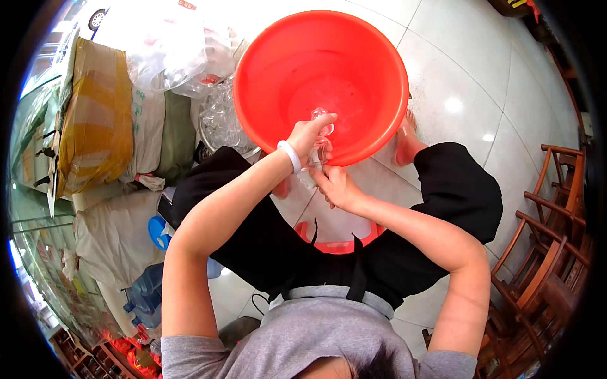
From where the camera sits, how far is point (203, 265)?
0.24 m

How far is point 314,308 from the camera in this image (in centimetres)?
25.9

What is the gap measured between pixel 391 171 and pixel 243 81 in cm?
56.4

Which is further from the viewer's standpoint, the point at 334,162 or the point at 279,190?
the point at 279,190

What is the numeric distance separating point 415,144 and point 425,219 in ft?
1.13

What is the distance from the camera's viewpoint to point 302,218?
2.494ft

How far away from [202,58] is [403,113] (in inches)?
23.23

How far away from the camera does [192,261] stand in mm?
219

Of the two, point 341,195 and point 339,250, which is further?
point 339,250

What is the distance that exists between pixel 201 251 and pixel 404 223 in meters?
0.29

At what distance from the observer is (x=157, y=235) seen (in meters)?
0.46

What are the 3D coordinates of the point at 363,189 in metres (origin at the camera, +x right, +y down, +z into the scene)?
(0.227, -0.003, 0.699)

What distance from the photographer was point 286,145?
296 mm

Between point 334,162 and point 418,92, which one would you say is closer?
point 334,162

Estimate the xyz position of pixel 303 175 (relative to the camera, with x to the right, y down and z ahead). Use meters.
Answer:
(0.002, -0.025, 0.352)

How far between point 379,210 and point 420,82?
603mm

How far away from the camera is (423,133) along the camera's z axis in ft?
1.94

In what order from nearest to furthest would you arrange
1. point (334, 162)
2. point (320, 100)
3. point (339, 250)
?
point (334, 162) < point (339, 250) < point (320, 100)

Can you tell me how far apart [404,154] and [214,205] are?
545 mm

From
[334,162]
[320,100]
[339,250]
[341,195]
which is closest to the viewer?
[341,195]

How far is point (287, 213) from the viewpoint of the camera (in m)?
0.76

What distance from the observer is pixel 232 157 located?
52.1 centimetres

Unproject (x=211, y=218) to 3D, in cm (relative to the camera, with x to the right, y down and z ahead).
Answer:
(-12.5, 4.0, 24.5)
